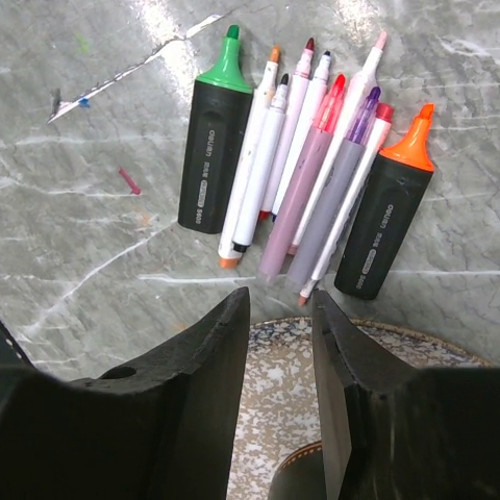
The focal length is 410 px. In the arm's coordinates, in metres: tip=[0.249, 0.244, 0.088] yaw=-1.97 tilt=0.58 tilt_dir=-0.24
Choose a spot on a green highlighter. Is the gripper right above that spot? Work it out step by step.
Green highlighter: pixel (221, 93)
Where the gripper would land: (297, 248)
Error right in the picture ≈ -0.033 m
Error up in the picture ≈ 0.074 m
Picture right, in the arm's axes = (cos(yaw), sin(yaw)) = (cos(-1.97), sin(-1.97)) = (-0.389, -0.921)
Picture up, in the arm's axes = (-sin(yaw), cos(yaw)) = (0.921, -0.389)
Move = error right × picture right + error up × picture up = -0.033 × (-0.389, -0.921) + 0.074 × (0.921, -0.389) = (0.081, 0.002) m
Goal = tip + move = (0.249, 0.244) + (0.081, 0.002) = (0.330, 0.246) m
Length of the move = √(0.081² + 0.002²) = 0.081 m
Lined up (within 0.02 m)? 0.081 ≥ 0.02, so no
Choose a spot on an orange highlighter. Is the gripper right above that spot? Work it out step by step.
Orange highlighter: pixel (402, 171)
Where the gripper would land: (297, 248)
Error right in the picture ≈ 0.050 m
Error up in the picture ≈ 0.039 m
Picture right, in the arm's axes = (cos(yaw), sin(yaw)) = (cos(-1.97), sin(-1.97)) = (-0.389, -0.921)
Picture up, in the arm's axes = (-sin(yaw), cos(yaw)) = (0.921, -0.389)
Move = error right × picture right + error up × picture up = 0.050 × (-0.389, -0.921) + 0.039 × (0.921, -0.389) = (0.016, -0.061) m
Goal = tip + move = (0.249, 0.244) + (0.016, -0.061) = (0.265, 0.183) m
Length of the move = √(0.016² + (-0.061)²) = 0.063 m
Lined up (within 0.02 m)? 0.063 ≥ 0.02, so no
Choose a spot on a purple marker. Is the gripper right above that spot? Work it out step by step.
Purple marker: pixel (351, 150)
Where the gripper would land: (297, 248)
Error right in the picture ≈ 0.026 m
Error up in the picture ≈ 0.049 m
Picture right, in the arm's axes = (cos(yaw), sin(yaw)) = (cos(-1.97), sin(-1.97)) = (-0.389, -0.921)
Picture up, in the arm's axes = (-sin(yaw), cos(yaw)) = (0.921, -0.389)
Move = error right × picture right + error up × picture up = 0.026 × (-0.389, -0.921) + 0.049 × (0.921, -0.389) = (0.035, -0.043) m
Goal = tip + move = (0.249, 0.244) + (0.035, -0.043) = (0.284, 0.201) m
Length of the move = √(0.035² + (-0.043)²) = 0.055 m
Lined up (within 0.02 m)? 0.055 ≥ 0.02, so no
